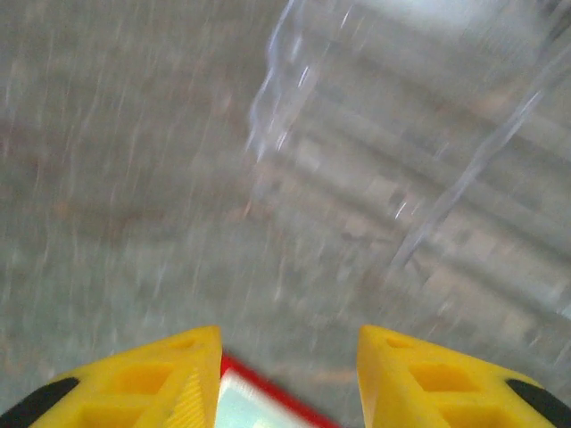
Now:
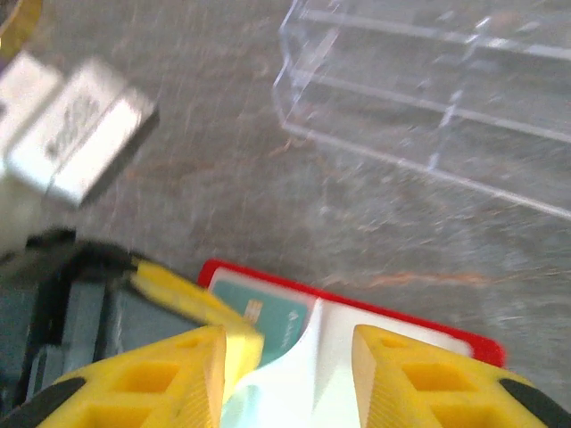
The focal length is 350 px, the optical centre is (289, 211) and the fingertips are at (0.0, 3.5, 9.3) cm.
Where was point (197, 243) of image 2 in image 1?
[144, 307]
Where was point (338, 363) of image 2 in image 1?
out of view
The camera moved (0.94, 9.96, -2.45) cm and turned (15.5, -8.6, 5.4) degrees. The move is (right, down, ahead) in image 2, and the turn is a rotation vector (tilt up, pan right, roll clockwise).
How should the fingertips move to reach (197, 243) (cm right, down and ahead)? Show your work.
In image 1: (144, 307)
Lens distortion: small
With the camera's turn undone = (144, 307) rotated by (-15.5, 8.6, -5.4) degrees = (204, 424)
Disparity in y = 424 - 243 = 181 px
Pixels from centre = 424 - 211 = 213 px
Depth = (focal length * move down - pixels from centre * move ahead) / disparity = (350 * 9.96 - 213 * (-2.45)) / 181 = (3486 - (-521.85)) / 181 = 4007.85 / 181 = 22.1 cm
Right of the camera = (x - centre x) * depth / focal length = (197 - 289) * 22.1 / 350 = -5.8 cm
Down from the camera = (y - centre y) * depth / focal length = (243 - 211) * 22.1 / 350 = 2.0 cm
Offset = (right, down, depth) - fingertips = (-5.8, 2.0, 22.1) - (0.0, 3.5, 9.3) = (-5.8, -1.5, 12.8) cm
Between the fingers? no
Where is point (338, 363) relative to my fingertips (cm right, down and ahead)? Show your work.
In image 1: out of view, so can't triangulate
Estimated depth ~ 16.2 cm
Right of the camera = (x - centre x) * depth / focal length = (338 - 289) * 16.2 / 350 = 2.3 cm
Down from the camera = (y - centre y) * depth / focal length = (363 - 211) * 16.2 / 350 = 7.0 cm
Offset = (right, down, depth) - fingertips = (2.3, 7.0, 16.2) - (0.0, 3.5, 9.3) = (2.3, 3.5, 6.9) cm
Between the fingers? no
